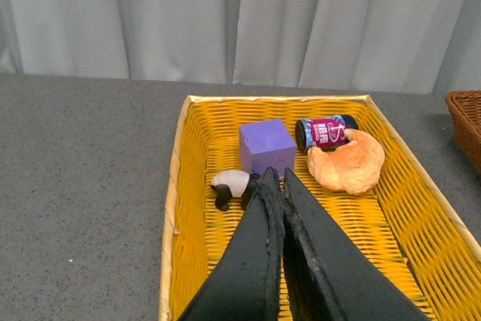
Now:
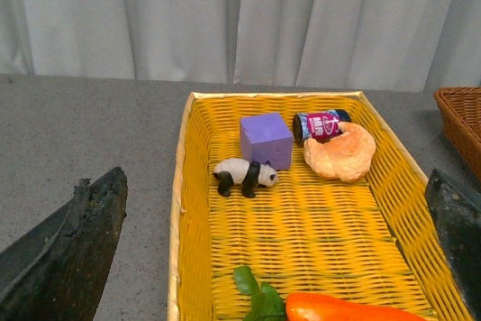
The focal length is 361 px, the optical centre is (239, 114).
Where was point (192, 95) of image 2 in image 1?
[188, 98]
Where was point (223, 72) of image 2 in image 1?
[222, 72]
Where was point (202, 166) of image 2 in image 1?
[198, 177]
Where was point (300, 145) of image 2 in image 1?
[303, 153]
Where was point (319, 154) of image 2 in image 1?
[324, 165]
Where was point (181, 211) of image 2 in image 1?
[174, 233]
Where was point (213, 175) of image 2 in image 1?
[211, 187]
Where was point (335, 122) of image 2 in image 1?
[341, 128]
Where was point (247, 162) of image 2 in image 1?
[247, 174]
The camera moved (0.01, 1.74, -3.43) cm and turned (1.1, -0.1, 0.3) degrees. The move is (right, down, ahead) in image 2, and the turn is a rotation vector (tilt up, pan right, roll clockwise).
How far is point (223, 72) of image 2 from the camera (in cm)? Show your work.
Same point in image 1: (222, 72)
Lens distortion: small
With the camera's turn undone = (222, 72) rotated by (-1.1, 0.1, -0.3) degrees = (222, 79)
Parallax in y = 79 − 72 = 7 px, too small to triangulate
Depth ≈ 70.4 cm
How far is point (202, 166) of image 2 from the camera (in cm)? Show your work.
Same point in image 1: (198, 177)
Lens distortion: small
With the camera's turn undone = (198, 177) rotated by (-1.1, 0.1, -0.3) degrees = (199, 184)
Parallax in y = 184 − 166 = 18 px
Pixels from centre = 184 − 114 = 70 px
Depth = (focal length × move down − pixels from centre × move ahead) ÷ parallax = (361 × 1.74 − 70 × (-3.43)) ÷ 18 = (628.14 − (-240.1)) ÷ 18 = 868.24 ÷ 18 = 48.2 cm
